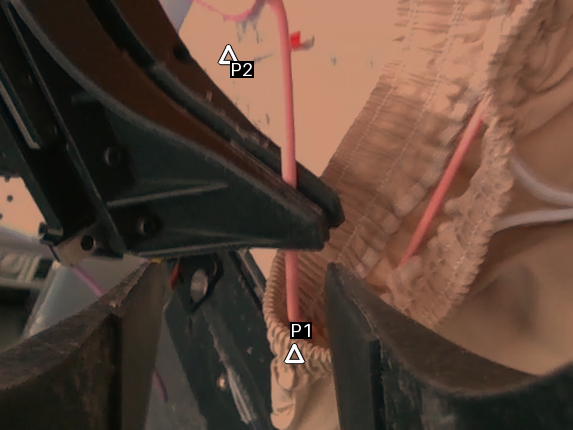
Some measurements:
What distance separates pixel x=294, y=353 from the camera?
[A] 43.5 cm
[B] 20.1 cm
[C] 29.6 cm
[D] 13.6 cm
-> B
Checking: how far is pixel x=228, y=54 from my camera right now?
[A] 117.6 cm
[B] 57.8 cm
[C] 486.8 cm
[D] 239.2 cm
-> B
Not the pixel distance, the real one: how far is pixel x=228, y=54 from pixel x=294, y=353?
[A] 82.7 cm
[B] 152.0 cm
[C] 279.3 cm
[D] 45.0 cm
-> D
